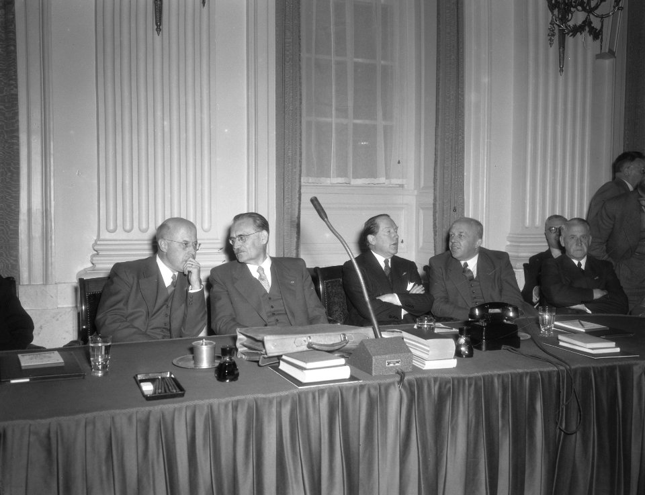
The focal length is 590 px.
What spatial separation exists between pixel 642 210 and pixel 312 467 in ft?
13.2

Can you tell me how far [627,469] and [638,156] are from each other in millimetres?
3519

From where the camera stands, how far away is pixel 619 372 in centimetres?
228

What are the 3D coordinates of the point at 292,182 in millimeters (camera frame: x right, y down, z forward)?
(-230, -502, 4551)

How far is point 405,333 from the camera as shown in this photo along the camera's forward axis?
7.87 ft

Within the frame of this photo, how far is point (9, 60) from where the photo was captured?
388 cm

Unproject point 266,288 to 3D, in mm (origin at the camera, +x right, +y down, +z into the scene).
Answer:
(-312, 228, 3287)

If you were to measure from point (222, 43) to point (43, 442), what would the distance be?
345 centimetres

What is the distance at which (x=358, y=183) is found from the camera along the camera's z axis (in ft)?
17.6

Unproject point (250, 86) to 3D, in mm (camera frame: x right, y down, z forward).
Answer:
(-538, -1207, 4438)

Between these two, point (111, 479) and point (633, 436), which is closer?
point (111, 479)

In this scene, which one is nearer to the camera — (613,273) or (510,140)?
(613,273)

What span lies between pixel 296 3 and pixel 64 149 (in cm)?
206

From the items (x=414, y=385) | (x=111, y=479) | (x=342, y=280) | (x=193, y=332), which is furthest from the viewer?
(x=342, y=280)

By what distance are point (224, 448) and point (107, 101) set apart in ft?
9.86

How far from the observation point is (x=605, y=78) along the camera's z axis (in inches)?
217

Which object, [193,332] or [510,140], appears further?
[510,140]

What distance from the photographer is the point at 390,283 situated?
3.82 m

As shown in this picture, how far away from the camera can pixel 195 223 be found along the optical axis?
432cm

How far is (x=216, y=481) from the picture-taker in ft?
5.95

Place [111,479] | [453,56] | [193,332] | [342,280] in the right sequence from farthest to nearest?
[453,56], [342,280], [193,332], [111,479]

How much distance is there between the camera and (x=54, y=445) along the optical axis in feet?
5.32

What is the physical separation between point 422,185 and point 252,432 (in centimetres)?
396
